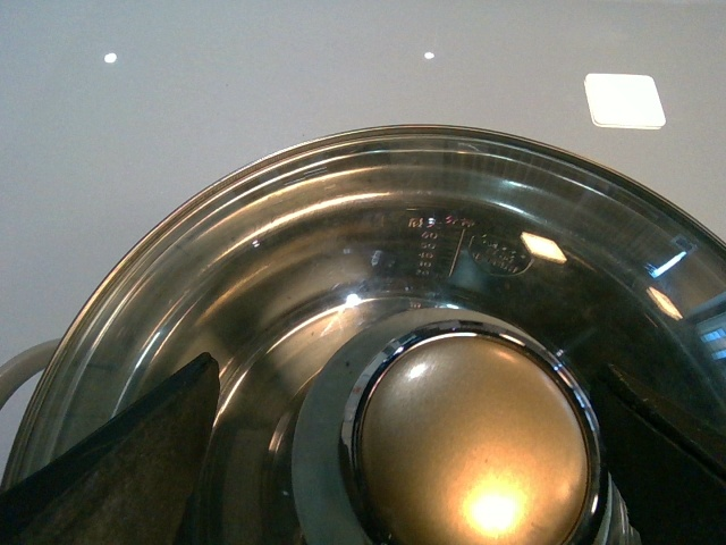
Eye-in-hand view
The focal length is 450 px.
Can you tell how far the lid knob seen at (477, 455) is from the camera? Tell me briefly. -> About 7.5 cm from the camera.
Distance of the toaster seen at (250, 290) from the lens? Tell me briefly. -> This photo doesn't show any toaster.
